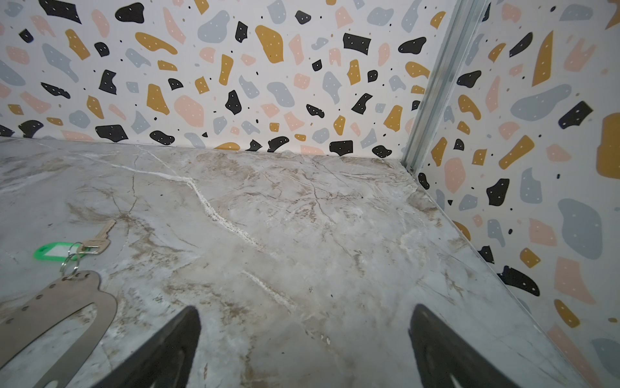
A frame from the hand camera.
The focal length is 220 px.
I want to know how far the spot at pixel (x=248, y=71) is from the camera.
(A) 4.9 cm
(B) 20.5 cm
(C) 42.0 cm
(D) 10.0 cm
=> (C) 42.0 cm
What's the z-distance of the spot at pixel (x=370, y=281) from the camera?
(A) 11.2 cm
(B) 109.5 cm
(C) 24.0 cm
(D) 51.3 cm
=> (C) 24.0 cm
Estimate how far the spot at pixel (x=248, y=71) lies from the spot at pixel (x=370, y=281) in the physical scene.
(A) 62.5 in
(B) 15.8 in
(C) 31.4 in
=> (B) 15.8 in
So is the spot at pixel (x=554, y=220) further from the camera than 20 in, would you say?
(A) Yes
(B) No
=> (B) No
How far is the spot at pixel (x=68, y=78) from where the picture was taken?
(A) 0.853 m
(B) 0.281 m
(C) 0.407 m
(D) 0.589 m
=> (C) 0.407 m
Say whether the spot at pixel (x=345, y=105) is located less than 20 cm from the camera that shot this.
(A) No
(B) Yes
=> (A) No
